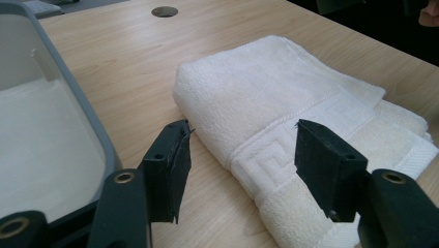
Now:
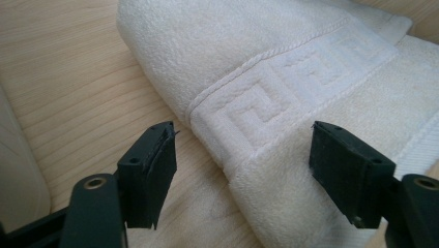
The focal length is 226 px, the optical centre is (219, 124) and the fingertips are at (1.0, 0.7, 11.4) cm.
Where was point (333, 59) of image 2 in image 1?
[328, 121]
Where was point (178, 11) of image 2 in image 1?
[221, 90]
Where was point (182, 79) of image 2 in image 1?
[225, 137]
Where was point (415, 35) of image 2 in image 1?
[389, 100]
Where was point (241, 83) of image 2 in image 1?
[265, 140]
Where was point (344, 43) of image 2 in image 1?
[335, 109]
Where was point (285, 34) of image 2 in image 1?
[293, 104]
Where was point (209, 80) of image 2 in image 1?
[244, 138]
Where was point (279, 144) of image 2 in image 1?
[293, 182]
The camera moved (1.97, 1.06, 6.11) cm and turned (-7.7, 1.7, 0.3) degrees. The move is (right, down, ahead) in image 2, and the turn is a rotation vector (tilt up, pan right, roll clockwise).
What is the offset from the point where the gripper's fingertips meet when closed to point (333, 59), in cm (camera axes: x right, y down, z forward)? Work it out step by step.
Match in image 1: (328, 121)
Lens distortion: small
With the camera's turn undone = (328, 121) rotated by (7.7, -1.7, -0.3) degrees = (321, 90)
Parallax in y = 90 - 59 = 31 px
Pixels from centre = 90 - 124 = -34 px
Depth = (focal length × move down - pixels from centre × move ahead) / parallax = (226 × 1.06 - (-34) × 6.11) / 31 = (239.56 - (-207.74)) / 31 = 447.3 / 31 = 14.4 cm
Right of the camera = (x - centre x) × depth / focal length = (333 - 219) × 14.4 / 226 = 7.3 cm
Down from the camera = (y - centre y) × depth / focal length = (59 - 124) × 14.4 / 226 = -4.1 cm
From the fingertips = (right, down, depth) - fingertips = (7.3, -4.1, 14.4) - (1.0, 0.7, 11.4) = (6.3, -4.8, 3.0) cm
Between the fingers? no
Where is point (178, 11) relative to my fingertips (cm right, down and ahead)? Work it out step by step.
Match in image 1: (221, 90)
Lens distortion: small
With the camera's turn undone = (221, 90) rotated by (7.7, -1.7, -0.3) degrees = (214, 58)
Parallax in y = 58 - 11 = 47 px
Pixels from centre = 58 - 124 = -66 px
Depth = (focal length × move down - pixels from centre × move ahead) / parallax = (226 × 1.06 - (-66) × 6.11) / 47 = (239.56 - (-403.26)) / 47 = 642.82 / 47 = 13.7 cm
Right of the camera = (x - centre x) × depth / focal length = (178 - 219) × 13.7 / 226 = -2.5 cm
Down from the camera = (y - centre y) × depth / focal length = (11 - 124) × 13.7 / 226 = -6.8 cm
From the fingertips = (right, down, depth) - fingertips = (-2.5, -6.8, 13.7) - (1.0, 0.7, 11.4) = (-3.5, -7.5, 2.3) cm
Between the fingers? no
